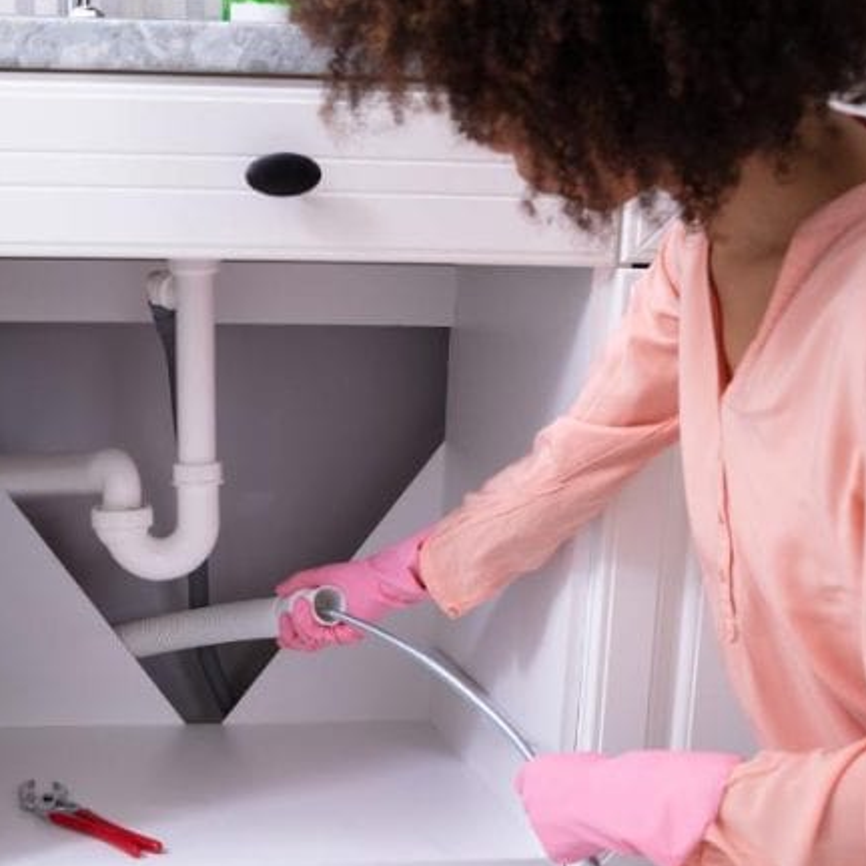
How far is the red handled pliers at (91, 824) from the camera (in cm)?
152.0
